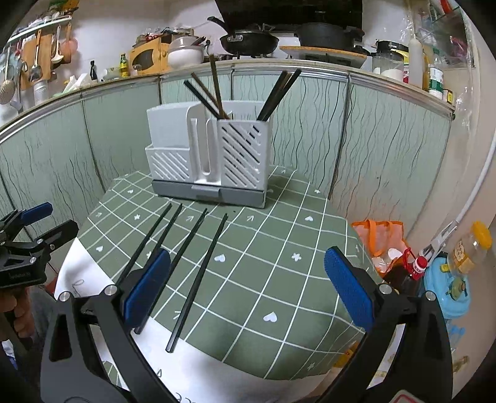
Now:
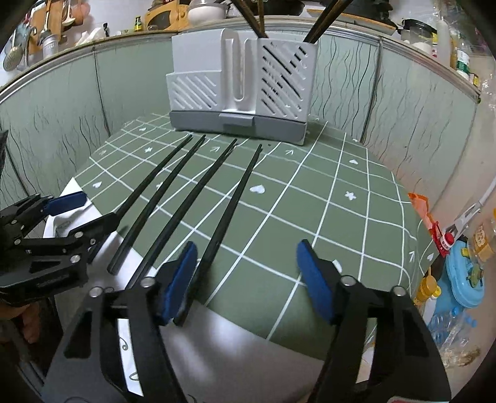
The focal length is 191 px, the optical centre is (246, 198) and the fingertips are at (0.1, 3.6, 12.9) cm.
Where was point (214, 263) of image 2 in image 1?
[189, 314]
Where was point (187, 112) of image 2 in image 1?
[166, 182]
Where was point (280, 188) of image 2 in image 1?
[237, 256]
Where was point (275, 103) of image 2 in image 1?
[236, 176]
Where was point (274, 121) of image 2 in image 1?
[237, 191]
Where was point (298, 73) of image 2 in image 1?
[253, 150]
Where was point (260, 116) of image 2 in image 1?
[225, 187]
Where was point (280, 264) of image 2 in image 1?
[232, 315]
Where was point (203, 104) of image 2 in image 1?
[178, 175]
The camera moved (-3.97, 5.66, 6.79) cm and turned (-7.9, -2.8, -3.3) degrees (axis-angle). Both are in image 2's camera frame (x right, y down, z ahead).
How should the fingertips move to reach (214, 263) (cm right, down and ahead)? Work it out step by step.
In image 1: (189, 314)
Lens distortion: too large to triangulate
Estimated depth: about 14.0 cm
Right of the camera: about -2.4 cm
Down from the camera: about 5.0 cm
Offset = (right, down, depth) - fingertips = (-2.4, 5.0, 14.0) - (0.1, 3.6, 12.9) = (-2.5, 1.4, 1.1) cm
Between the fingers? maybe
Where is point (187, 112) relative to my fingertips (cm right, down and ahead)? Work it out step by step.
In image 1: (166, 182)
Lens distortion: too large to triangulate
Estimated depth: about 29.1 cm
Right of the camera: about -9.9 cm
Down from the camera: about -14.5 cm
Offset = (right, down, depth) - fingertips = (-9.9, -14.5, 29.1) - (0.1, 3.6, 12.9) = (-10.0, -18.1, 16.2) cm
Between the fingers? no
